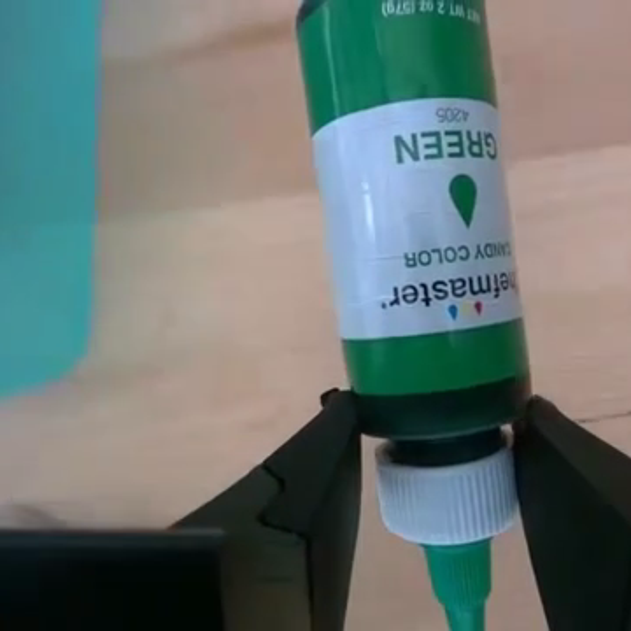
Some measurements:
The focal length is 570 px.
How distant is the white cap at pixel (447, 498) from the gripper fingertips (cm)? Just the number.
2.1
I want to know the distance between the gripper fingertips and the green bottle at pixel (418, 193). [cm] Just the number.
4.5
